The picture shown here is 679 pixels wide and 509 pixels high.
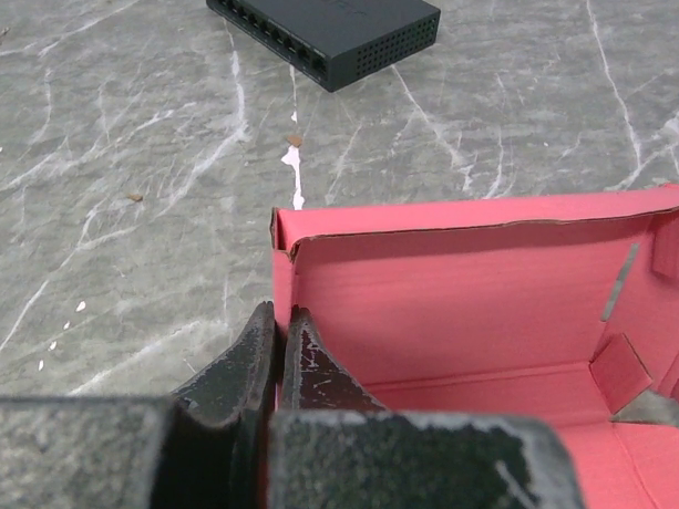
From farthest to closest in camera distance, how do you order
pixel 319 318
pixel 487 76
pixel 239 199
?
pixel 487 76 → pixel 239 199 → pixel 319 318

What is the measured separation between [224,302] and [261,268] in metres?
0.025

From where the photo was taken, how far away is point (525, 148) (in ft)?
0.938

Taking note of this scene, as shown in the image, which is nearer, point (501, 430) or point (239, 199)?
point (501, 430)

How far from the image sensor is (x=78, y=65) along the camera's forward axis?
0.327m

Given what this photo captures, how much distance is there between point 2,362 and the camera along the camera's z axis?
0.621 ft

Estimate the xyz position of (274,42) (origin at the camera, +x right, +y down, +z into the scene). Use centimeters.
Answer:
(-4.7, -15.0, 33.5)

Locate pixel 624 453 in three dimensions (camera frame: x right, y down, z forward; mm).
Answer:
(101, 71, 175)

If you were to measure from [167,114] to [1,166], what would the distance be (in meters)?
0.100

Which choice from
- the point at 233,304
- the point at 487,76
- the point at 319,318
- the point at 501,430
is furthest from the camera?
the point at 487,76

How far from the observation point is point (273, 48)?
1.117 ft

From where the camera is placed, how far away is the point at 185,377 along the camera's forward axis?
0.190 m

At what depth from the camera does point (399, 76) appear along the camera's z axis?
0.328 m

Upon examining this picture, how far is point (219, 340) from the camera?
0.201m

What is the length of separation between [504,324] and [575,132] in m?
0.180

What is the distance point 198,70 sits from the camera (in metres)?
0.327

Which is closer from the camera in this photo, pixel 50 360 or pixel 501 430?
pixel 501 430

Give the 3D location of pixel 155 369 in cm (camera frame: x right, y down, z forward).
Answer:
(-7.6, 4.7, 19.2)

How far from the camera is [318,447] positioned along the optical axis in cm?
3.2

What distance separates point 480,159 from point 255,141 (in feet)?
0.429

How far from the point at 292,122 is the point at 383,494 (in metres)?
0.282

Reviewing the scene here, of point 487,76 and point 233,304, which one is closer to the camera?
point 233,304

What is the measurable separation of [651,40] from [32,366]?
45.1 centimetres
